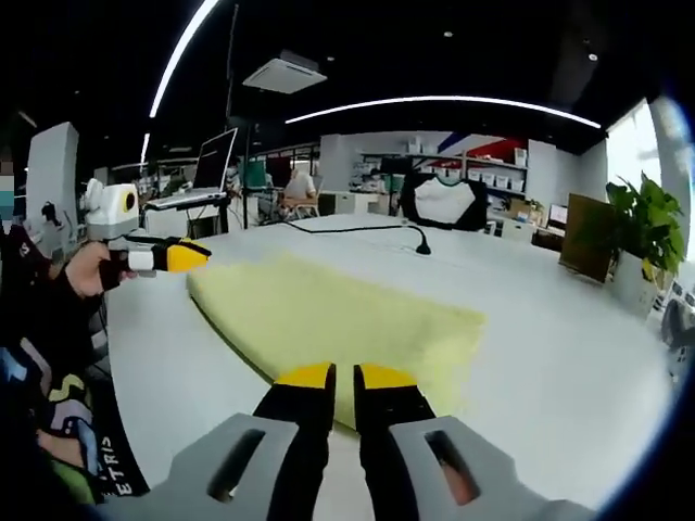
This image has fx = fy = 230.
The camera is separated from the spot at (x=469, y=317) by 10.1 inches.
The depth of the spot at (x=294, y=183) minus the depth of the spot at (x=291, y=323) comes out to 83.2 inches.
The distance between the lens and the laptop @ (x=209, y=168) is 29.9 inches.
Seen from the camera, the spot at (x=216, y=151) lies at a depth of 28.8 inches.
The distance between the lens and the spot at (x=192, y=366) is 6.1 inches.
